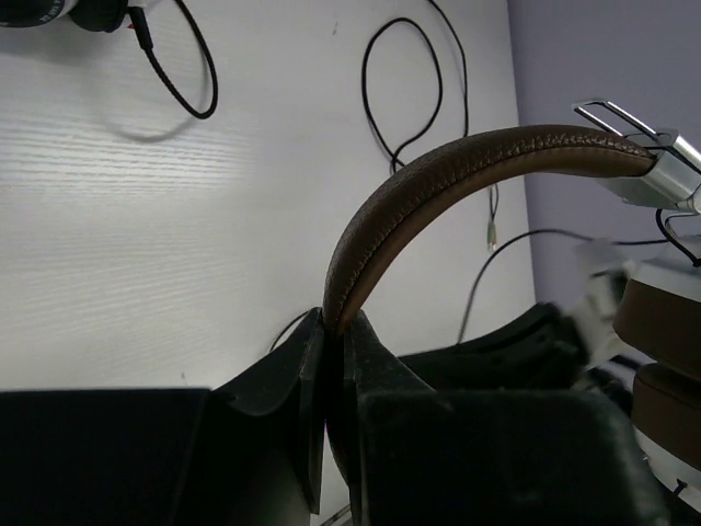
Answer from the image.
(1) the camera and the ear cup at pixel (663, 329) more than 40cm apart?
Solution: nope
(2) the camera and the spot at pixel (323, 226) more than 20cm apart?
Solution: yep
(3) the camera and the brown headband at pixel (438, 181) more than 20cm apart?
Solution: nope
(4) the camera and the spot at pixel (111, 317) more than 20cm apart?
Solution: yep
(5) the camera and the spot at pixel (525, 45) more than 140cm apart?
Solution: nope
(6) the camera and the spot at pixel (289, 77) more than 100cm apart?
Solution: nope
